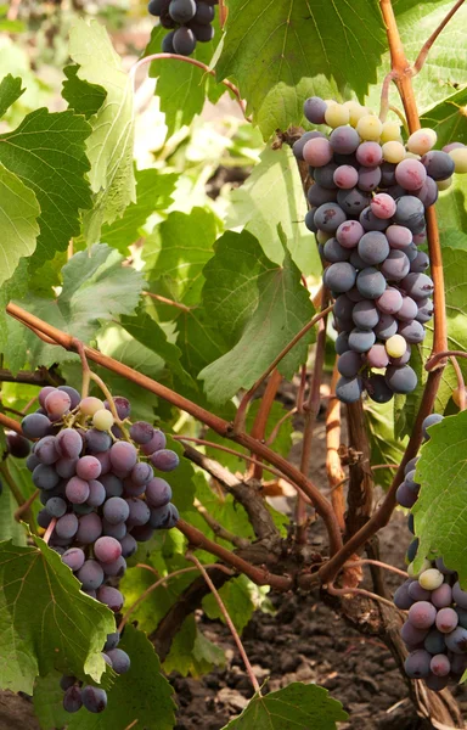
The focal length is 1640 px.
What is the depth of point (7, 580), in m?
0.950
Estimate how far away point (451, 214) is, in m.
1.050
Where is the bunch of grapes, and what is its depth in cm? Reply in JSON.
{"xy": [97, 500], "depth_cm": 92.5}
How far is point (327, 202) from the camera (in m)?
0.897
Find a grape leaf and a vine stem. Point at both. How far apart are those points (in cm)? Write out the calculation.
Grape leaf: pixel (106, 127), depth: about 103.6 cm
Vine stem: pixel (228, 622), depth: about 104.2 cm
Gap in the image plane: about 32.3 cm
Depth gap = 104.2 - 103.6 = 0.6 cm
Distance = sqrt(gap in the image plane^2 + depth gap^2) = sqrt(32.3^2 + 0.6^2) = 32.3 cm
